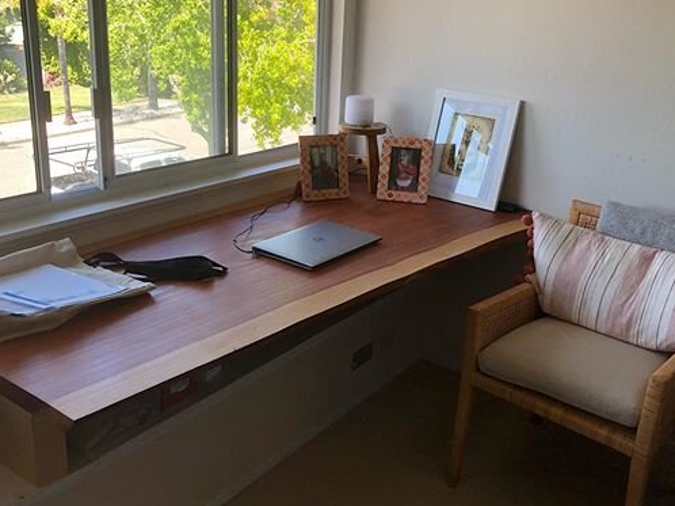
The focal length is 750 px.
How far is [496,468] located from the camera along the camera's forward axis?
7.71ft

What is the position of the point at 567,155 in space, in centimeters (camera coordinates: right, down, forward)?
(76, -32, 246)

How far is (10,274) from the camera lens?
1.74m

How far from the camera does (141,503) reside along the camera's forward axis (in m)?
1.90

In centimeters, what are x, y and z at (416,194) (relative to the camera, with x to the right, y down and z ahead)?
(28, -21, 263)

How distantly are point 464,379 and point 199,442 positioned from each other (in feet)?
2.47

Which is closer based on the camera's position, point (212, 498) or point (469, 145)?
point (212, 498)

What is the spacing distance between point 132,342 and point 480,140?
1485 mm

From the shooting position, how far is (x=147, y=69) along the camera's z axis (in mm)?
2178

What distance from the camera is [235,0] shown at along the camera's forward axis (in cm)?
239

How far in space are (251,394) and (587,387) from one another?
0.91 metres

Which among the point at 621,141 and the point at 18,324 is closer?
the point at 18,324

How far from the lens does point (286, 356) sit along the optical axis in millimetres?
2217

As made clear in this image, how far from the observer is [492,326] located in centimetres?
209

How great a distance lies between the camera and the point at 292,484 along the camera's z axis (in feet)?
7.34

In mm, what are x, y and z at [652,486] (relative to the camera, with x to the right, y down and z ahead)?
(965, 713, 2292)

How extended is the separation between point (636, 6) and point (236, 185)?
1.35 meters

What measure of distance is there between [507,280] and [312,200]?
78 cm

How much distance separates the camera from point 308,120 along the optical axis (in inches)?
113

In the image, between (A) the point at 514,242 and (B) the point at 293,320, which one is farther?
(A) the point at 514,242

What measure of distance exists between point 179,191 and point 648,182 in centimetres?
145

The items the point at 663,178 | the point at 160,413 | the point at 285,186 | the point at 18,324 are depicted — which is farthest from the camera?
the point at 285,186

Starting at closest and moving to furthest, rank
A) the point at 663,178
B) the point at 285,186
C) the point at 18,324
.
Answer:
1. the point at 18,324
2. the point at 663,178
3. the point at 285,186
